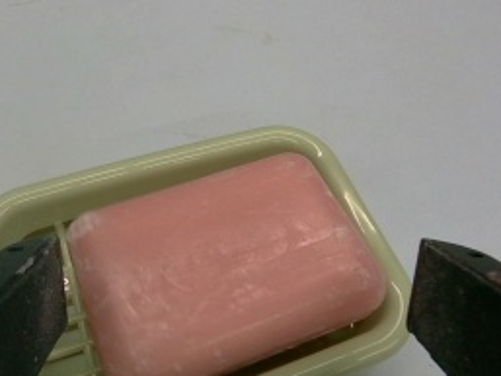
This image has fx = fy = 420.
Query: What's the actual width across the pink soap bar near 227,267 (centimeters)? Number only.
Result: 5.2
